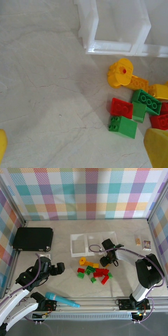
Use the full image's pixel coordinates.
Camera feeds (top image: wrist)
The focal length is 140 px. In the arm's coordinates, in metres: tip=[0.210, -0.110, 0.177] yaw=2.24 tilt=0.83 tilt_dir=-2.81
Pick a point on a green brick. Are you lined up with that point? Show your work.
Green brick: pixel (123, 126)
Where the gripper would land, going straight down: (42, 132)
Gap right in the image ~ 0.143 m
Gap up in the image ~ 0.010 m
Image right, in the arm's axes = (cos(yaw), sin(yaw)) = (cos(2.24), sin(2.24)) = (-0.620, 0.784)
Image up, in the arm's axes = (-sin(yaw), cos(yaw)) = (-0.784, -0.620)
Move = gap right * image right + gap up * image up = 0.143 * (-0.620, 0.784) + 0.010 * (-0.784, -0.620) = (-0.096, 0.106) m
Goal = tip + move = (0.210, -0.110) + (-0.096, 0.106) = (0.114, -0.004) m
Distance to move = sqrt((-0.096)**2 + 0.106**2) = 0.143 m
Lined up (within 0.02 m)? 0.143 >= 0.02, so no
